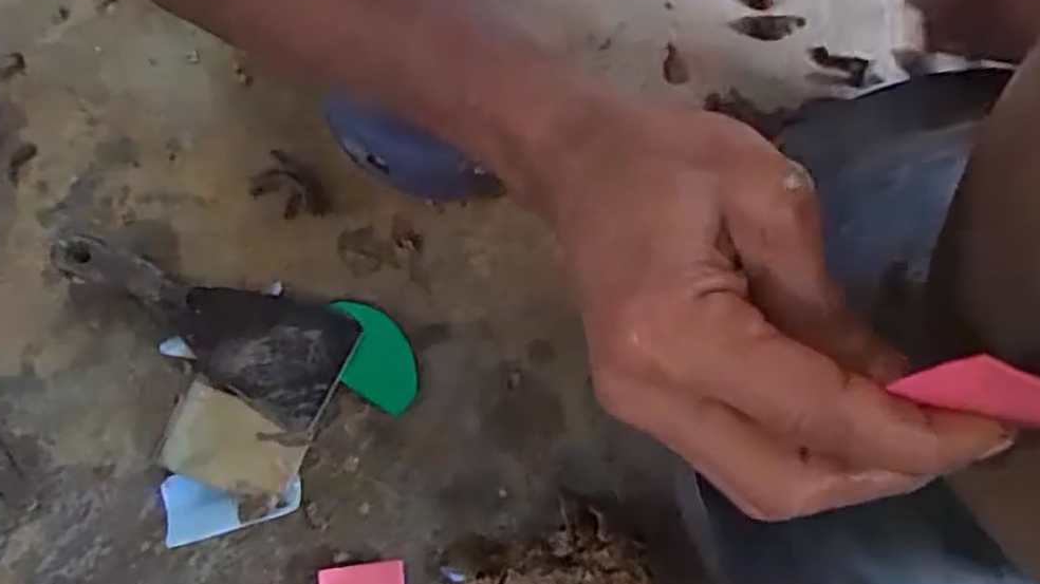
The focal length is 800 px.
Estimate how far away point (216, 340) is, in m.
0.46
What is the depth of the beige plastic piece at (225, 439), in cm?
45.6
